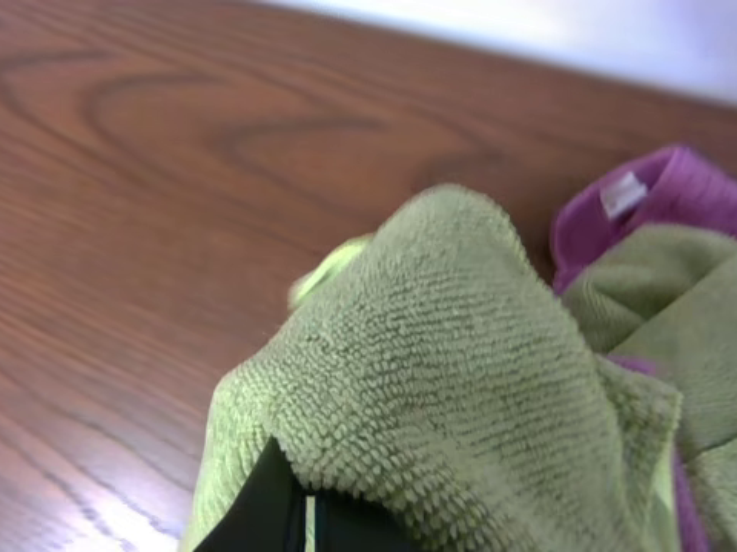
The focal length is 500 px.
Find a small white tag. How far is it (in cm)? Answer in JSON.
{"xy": [624, 193], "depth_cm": 26.0}
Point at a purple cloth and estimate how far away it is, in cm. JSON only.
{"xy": [696, 198], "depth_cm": 24.5}
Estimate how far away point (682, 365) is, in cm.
19.8
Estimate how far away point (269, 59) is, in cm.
33.4
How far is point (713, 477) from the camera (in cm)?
17.9
